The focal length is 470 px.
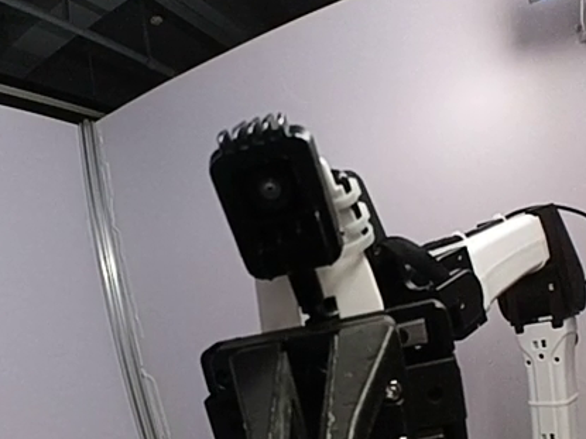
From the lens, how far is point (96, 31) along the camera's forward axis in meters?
2.663

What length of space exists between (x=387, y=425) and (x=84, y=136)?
1.056 m

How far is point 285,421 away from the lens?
0.409 ft

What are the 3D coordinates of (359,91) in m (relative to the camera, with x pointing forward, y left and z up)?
(0.787, -0.112, 0.220)

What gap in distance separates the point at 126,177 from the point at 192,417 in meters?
0.525

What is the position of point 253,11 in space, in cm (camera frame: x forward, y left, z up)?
(329.0, 28.6, 153.8)

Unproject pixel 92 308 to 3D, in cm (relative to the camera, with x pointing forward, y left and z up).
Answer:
(91.8, 41.9, -17.8)

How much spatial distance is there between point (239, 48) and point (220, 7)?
2.481 meters

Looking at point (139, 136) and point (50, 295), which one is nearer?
point (50, 295)

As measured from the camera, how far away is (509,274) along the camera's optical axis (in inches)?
14.79

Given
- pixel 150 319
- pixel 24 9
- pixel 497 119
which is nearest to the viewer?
pixel 497 119

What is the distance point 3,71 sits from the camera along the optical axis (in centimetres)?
268.9

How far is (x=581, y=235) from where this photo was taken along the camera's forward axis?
2.069 feet

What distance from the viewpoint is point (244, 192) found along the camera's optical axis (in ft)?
0.512

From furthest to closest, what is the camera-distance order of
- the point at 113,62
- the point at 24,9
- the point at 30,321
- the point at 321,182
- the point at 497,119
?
the point at 113,62
the point at 24,9
the point at 30,321
the point at 497,119
the point at 321,182

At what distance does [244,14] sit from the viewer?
3228 millimetres

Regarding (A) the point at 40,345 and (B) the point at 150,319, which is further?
(B) the point at 150,319

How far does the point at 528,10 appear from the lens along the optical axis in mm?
676

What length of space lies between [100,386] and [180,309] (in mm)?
230

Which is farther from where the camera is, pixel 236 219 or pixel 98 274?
pixel 98 274

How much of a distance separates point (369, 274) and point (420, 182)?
1.905ft

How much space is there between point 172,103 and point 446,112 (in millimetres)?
541

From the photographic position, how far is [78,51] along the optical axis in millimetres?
3007
